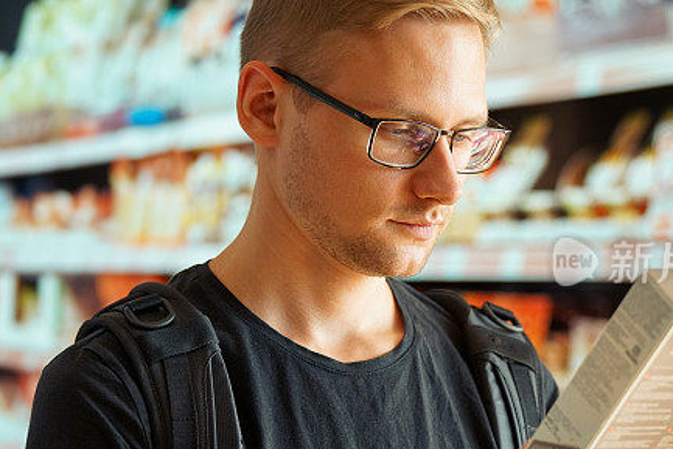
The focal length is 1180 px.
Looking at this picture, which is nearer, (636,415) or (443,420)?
(636,415)

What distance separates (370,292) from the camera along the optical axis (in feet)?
4.22

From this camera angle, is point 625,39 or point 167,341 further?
point 625,39

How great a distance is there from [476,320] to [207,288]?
32 centimetres

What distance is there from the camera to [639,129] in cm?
284

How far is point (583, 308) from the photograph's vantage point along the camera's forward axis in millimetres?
2911

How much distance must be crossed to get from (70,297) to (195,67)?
1034 millimetres

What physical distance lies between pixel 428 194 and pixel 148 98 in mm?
3004

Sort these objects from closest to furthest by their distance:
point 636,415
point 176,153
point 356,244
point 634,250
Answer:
point 636,415, point 356,244, point 634,250, point 176,153

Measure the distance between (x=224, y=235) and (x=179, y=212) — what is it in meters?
0.25

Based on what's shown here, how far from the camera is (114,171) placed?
4218mm

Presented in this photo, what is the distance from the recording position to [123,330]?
1129mm

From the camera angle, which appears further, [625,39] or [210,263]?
[625,39]

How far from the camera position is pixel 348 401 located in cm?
121

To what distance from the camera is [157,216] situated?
400cm

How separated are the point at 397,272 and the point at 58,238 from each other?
337 centimetres

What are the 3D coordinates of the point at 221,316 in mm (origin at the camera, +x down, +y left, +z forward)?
(95, 119, 1211)

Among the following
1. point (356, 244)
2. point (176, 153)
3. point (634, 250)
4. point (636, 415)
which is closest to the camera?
point (636, 415)

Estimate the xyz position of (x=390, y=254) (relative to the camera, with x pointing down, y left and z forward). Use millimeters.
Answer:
(29, -54, 1177)

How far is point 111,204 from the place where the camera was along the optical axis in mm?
4268

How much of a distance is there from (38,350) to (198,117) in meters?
1.10

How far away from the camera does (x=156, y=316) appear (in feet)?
3.79

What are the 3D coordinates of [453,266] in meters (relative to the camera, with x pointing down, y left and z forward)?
(0.10, -0.28, 2.89)
